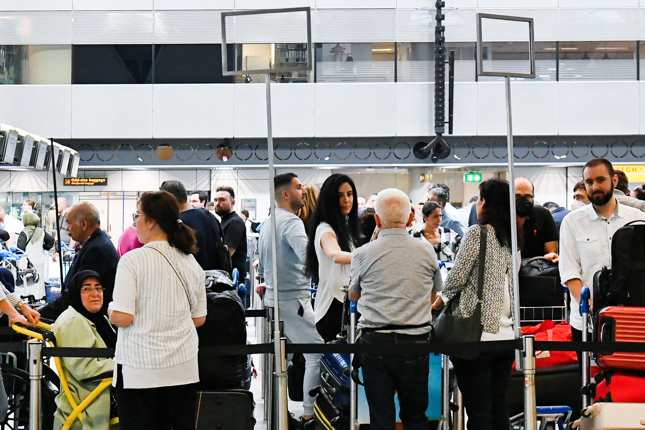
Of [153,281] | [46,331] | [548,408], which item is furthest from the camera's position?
[548,408]

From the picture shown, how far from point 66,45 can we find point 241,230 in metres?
13.5

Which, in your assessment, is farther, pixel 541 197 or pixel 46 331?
pixel 541 197

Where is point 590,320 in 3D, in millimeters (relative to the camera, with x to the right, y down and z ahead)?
(1751, 689, 7287)

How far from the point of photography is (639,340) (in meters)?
6.28

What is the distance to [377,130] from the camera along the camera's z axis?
2318cm

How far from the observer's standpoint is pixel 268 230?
24.9ft

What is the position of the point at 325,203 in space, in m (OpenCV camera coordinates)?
(0.02, -0.08, 6.85)

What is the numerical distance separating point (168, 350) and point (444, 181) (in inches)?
747

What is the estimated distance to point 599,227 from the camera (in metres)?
7.38

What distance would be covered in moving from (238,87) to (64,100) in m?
3.77

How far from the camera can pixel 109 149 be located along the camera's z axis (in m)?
22.9

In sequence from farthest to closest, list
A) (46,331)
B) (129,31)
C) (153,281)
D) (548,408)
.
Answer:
(129,31)
(548,408)
(46,331)
(153,281)

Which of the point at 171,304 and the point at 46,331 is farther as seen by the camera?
the point at 46,331

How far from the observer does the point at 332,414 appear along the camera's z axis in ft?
22.3

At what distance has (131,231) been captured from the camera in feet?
29.6

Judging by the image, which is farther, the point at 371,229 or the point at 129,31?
the point at 129,31

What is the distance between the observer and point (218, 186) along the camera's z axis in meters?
21.8

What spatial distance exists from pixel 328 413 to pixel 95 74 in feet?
56.6

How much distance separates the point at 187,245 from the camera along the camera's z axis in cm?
508

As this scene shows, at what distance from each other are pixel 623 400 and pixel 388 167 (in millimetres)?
17359

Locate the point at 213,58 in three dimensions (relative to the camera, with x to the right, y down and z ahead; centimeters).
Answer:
(-237, -342, 2307)

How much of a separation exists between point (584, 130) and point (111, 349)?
63.5 feet
